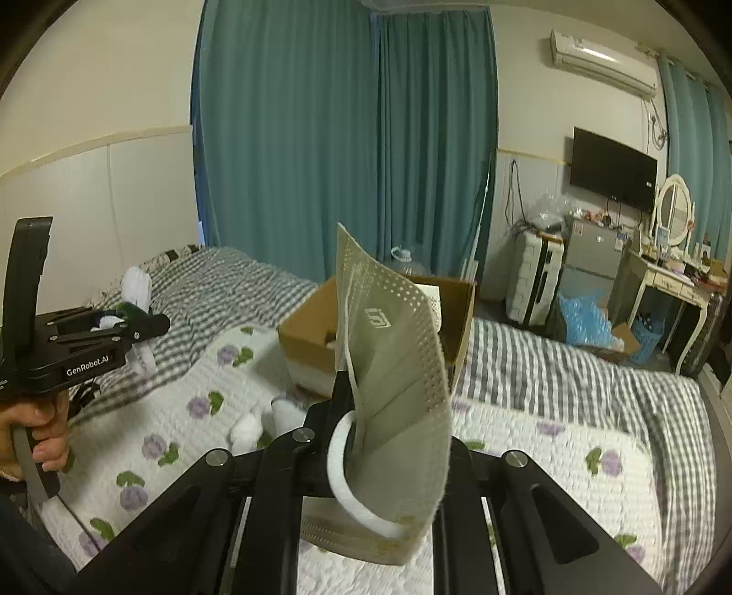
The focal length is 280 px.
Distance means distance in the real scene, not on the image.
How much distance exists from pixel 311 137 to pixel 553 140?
5.263 ft

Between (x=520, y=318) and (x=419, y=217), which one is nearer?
(x=520, y=318)

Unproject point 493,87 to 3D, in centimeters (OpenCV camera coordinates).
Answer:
(91.8, -157.5, 141.3)

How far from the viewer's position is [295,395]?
378mm

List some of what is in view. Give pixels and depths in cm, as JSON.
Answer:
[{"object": "grey folded face mask", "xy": [394, 380], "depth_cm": 8.9}]

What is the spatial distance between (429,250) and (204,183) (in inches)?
70.03

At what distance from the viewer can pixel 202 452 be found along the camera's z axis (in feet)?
0.94

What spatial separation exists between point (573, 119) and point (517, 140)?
19.65 inches

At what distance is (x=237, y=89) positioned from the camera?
83.1cm

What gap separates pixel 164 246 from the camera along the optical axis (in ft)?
2.52

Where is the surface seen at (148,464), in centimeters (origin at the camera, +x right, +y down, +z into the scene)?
(-29.4, 21.4, 25.1)

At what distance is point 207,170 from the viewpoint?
0.82 m

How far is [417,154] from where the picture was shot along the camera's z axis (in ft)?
6.35

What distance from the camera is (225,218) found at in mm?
1053

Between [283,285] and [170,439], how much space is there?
0.43 meters

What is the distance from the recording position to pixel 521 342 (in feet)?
1.47

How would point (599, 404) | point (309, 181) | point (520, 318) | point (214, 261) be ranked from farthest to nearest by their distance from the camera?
point (520, 318) > point (309, 181) > point (214, 261) > point (599, 404)

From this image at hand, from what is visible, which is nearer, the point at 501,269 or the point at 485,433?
the point at 485,433
